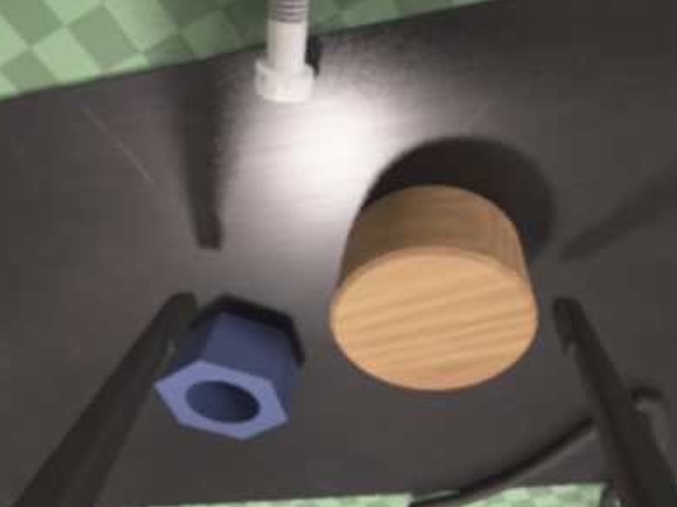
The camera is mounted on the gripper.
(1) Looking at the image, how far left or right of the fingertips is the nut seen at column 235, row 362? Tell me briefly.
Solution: About 44 millimeters to the left, I think.
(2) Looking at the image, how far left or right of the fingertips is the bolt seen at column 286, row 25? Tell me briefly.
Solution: About 15 millimeters to the left, I think.
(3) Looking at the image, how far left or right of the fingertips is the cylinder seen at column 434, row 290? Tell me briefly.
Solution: About 16 millimeters to the right, I think.
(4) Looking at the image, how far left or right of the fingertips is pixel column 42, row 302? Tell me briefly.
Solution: About 115 millimeters to the left, I think.
